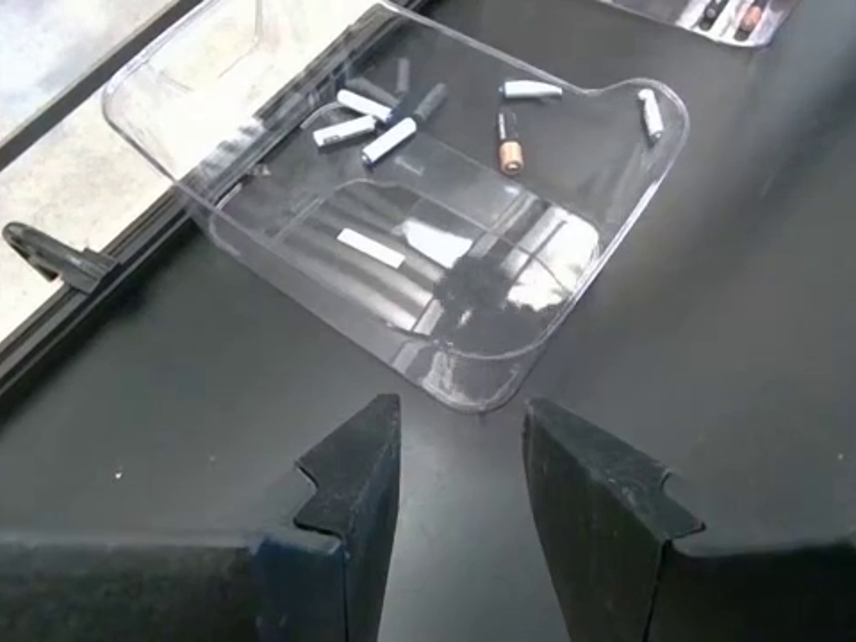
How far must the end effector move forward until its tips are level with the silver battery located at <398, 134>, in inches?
It's 12.6 inches.
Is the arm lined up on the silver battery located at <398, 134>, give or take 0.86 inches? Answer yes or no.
no
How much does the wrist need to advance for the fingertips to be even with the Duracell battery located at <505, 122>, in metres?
Estimated 0.329 metres.
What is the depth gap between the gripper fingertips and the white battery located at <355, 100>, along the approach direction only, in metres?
Around 0.346 metres forward.
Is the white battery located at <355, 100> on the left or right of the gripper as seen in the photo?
Left!
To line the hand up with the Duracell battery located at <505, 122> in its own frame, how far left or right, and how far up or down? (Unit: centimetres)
It's 5.5 centimetres right and 5.2 centimetres up.
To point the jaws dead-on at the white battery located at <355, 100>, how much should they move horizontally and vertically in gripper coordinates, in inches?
It's 2.0 inches left and 2.6 inches up.
